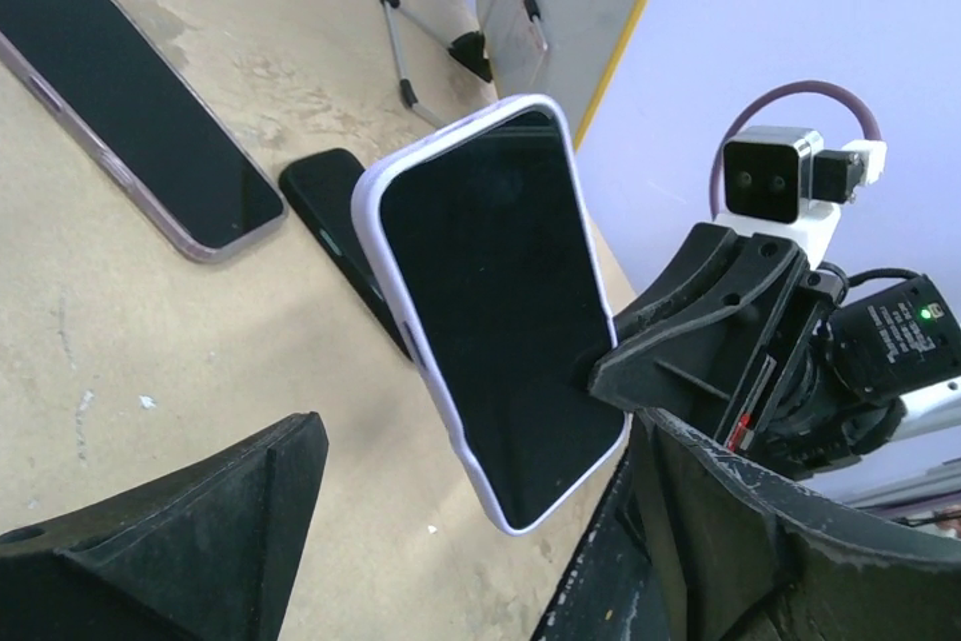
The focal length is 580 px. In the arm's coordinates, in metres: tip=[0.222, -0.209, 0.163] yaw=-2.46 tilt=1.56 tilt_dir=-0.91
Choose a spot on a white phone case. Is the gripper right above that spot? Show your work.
White phone case: pixel (514, 106)
Going straight down, the gripper lands at: (199, 562)
Gap right in the picture ≈ -0.026 m (as if seen from straight overhead; perspective puts the point's pixel right of the landing spot)
Gap up in the picture ≈ 0.081 m
Picture right, in the arm's axes = (cos(yaw), sin(yaw)) = (cos(-2.46), sin(-2.46)) = (-0.777, -0.630)
Picture up, in the arm's axes = (-sin(yaw), cos(yaw)) = (0.630, -0.777)
Move = gap right · picture right + gap up · picture up = -0.026 · (-0.777, -0.630) + 0.081 · (0.630, -0.777) = (0.071, -0.047) m
Target = tip + move = (0.222, -0.209) + (0.071, -0.047) = (0.293, -0.256) m
Length of the move = √(0.071² + (-0.047)²) = 0.085 m
Lined up (within 0.02 m)? 0.085 ≥ 0.02, so no
